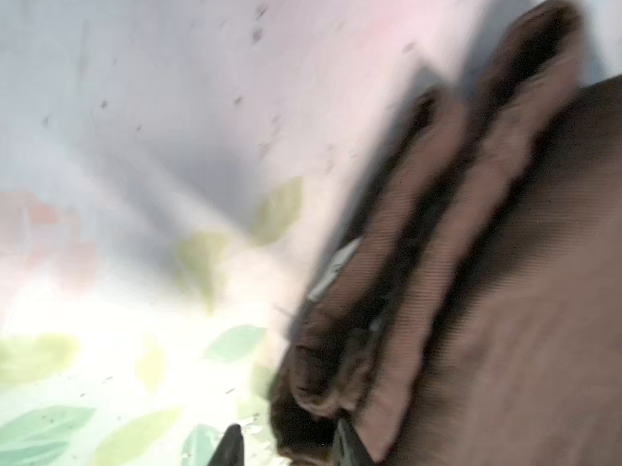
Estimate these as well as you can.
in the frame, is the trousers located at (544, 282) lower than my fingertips no
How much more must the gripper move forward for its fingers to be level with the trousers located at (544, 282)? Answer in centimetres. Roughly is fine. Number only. 4
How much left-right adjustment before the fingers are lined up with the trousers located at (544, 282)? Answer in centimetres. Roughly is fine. right by 10
